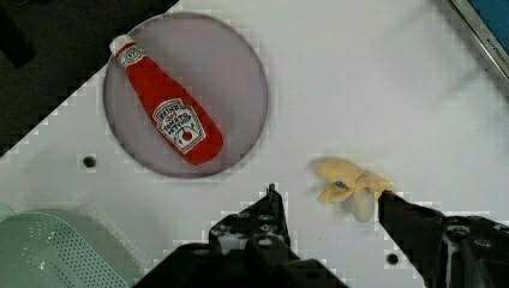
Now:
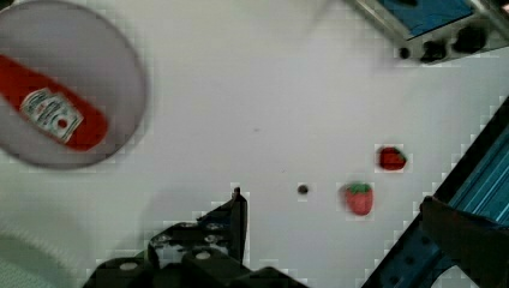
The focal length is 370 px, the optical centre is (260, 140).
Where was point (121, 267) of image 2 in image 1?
on the gripper
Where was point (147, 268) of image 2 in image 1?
on the gripper
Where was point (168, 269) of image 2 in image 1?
on the gripper
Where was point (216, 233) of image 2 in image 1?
on the gripper
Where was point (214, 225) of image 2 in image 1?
on the gripper
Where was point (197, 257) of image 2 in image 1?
on the gripper
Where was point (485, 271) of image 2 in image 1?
on the gripper
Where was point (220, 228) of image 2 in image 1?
on the gripper
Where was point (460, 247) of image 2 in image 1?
on the gripper
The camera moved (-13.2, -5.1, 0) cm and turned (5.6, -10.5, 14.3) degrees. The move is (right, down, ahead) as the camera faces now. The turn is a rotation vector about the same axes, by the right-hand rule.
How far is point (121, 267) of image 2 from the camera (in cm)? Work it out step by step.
Same point in image 1: it moves with the camera, so can't triangulate
Estimated depth ≈ 9.4 cm
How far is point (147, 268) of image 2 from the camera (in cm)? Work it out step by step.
Same point in image 1: it moves with the camera, so can't triangulate
Estimated depth ≈ 9.6 cm
